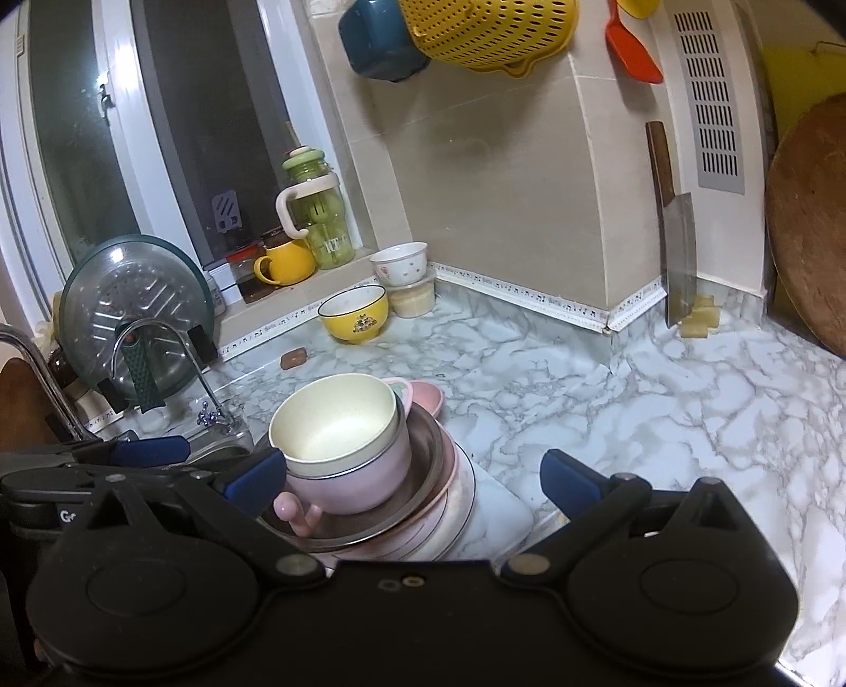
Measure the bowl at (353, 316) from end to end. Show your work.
Actual size ≈ 11.8 cm
Edges: (325, 327), (387, 303)
Apparent size = √((387 - 325)² + (327 - 303)²) = 66 px
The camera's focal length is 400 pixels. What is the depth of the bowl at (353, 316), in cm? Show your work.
Distance = focal length · actual size / apparent size = 400 · 11.8 / 66 = 71.5 cm
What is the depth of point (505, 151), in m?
0.461
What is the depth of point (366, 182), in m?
0.728
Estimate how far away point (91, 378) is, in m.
0.551
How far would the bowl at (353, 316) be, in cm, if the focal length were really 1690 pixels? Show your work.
Distance = focal length · actual size / apparent size = 1690 · 11.8 / 66 = 302.2 cm
